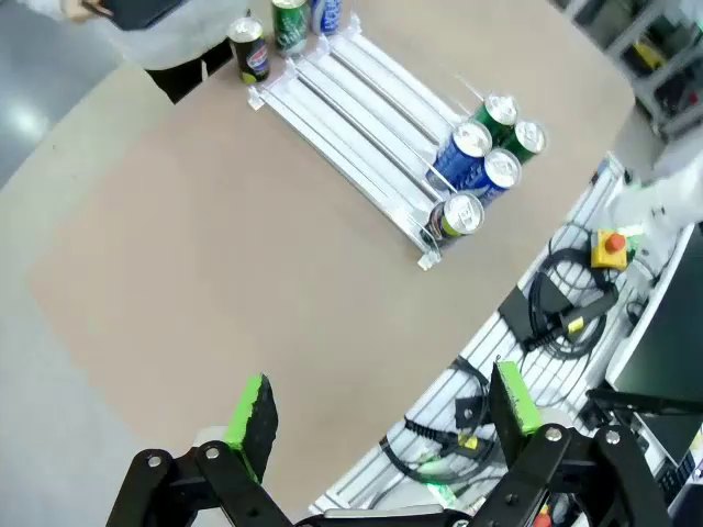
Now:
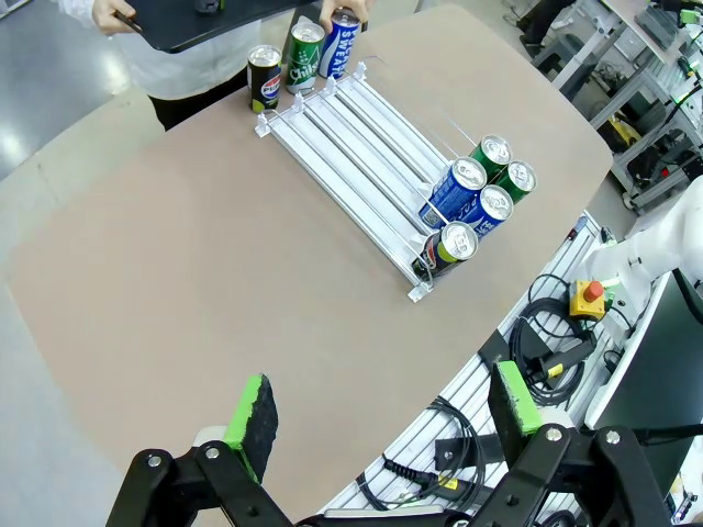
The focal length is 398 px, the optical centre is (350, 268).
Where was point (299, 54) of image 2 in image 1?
[283, 21]
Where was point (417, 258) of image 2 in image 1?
[423, 229]
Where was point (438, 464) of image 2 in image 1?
[458, 423]
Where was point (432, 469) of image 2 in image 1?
[452, 428]
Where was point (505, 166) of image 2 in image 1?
[512, 126]
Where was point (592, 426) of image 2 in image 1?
[613, 383]
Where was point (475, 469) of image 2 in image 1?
[494, 426]
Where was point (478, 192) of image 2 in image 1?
[482, 159]
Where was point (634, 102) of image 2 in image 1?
[657, 24]
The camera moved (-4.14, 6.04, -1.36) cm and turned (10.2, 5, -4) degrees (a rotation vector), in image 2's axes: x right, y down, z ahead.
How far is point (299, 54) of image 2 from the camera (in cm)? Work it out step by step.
Same point in image 1: (283, 21)
Lens distortion: too large to triangulate
Depth ≈ 56.4 cm
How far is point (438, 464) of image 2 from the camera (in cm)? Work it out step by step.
Same point in image 1: (458, 423)
Lens distortion: too large to triangulate
Depth ≈ 65.1 cm
